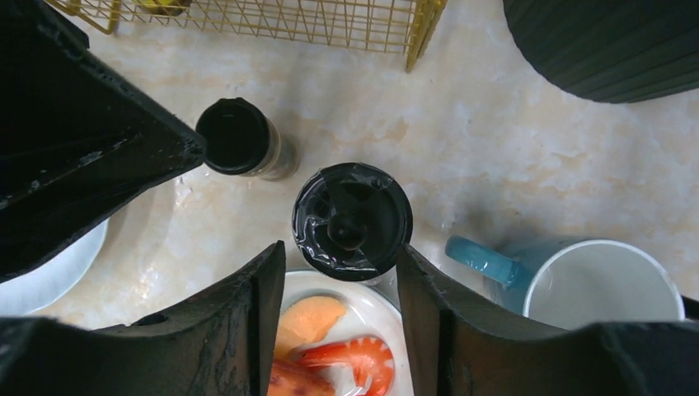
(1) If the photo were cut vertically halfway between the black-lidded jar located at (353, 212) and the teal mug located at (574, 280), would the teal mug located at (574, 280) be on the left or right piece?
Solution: Right.
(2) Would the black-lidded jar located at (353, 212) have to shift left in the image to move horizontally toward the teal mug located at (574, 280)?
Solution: No.
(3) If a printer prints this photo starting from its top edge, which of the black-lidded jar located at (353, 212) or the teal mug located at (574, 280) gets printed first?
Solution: The black-lidded jar.
